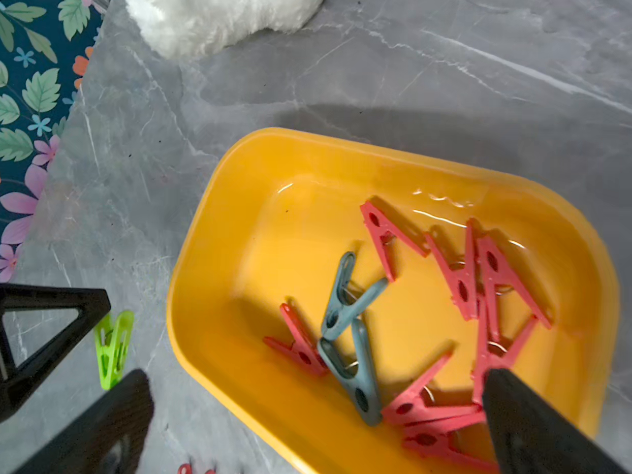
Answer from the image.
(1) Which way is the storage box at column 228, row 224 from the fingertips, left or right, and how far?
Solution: 66mm left
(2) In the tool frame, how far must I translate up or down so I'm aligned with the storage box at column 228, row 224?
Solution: 56mm down
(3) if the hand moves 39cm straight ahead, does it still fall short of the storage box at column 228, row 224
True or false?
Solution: False
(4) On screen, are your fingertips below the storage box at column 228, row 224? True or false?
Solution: True
